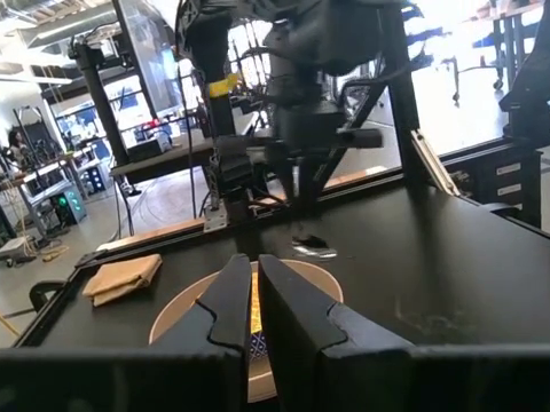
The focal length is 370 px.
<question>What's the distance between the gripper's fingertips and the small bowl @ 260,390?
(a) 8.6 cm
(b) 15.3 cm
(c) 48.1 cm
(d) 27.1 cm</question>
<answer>(d) 27.1 cm</answer>
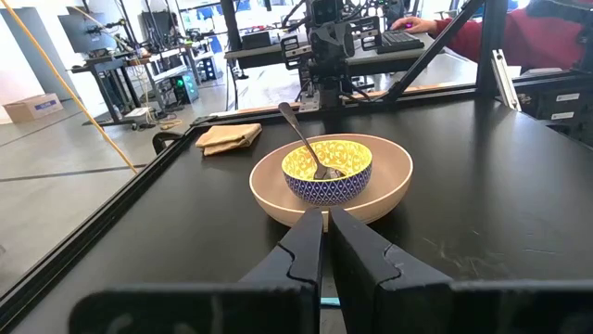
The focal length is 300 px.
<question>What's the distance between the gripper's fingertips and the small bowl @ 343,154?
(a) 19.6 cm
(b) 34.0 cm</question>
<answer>(b) 34.0 cm</answer>
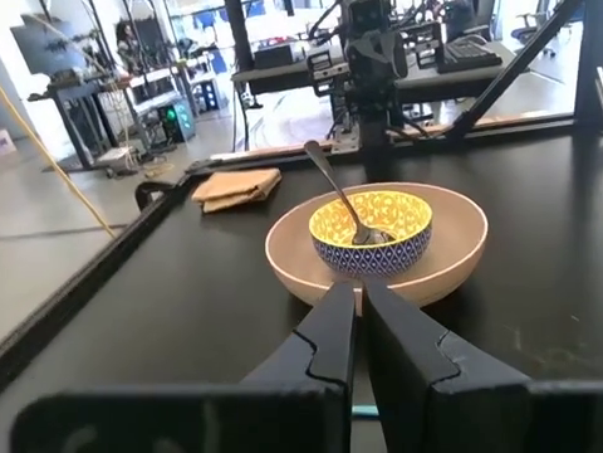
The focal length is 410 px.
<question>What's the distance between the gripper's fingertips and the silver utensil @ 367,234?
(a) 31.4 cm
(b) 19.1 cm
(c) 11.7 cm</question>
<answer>(a) 31.4 cm</answer>
